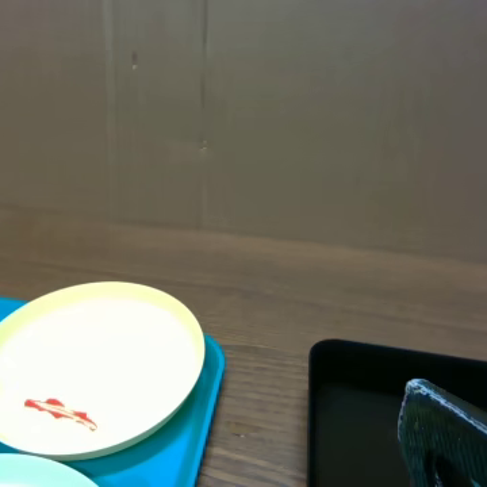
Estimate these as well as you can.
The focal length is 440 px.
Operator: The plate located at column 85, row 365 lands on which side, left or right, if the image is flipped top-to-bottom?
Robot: Left
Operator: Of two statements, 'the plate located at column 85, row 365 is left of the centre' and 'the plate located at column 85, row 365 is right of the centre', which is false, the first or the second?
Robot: The second
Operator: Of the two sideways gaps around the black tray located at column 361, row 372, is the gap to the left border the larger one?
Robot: Yes
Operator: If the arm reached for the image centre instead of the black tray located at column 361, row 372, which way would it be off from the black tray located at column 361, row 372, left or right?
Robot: Left
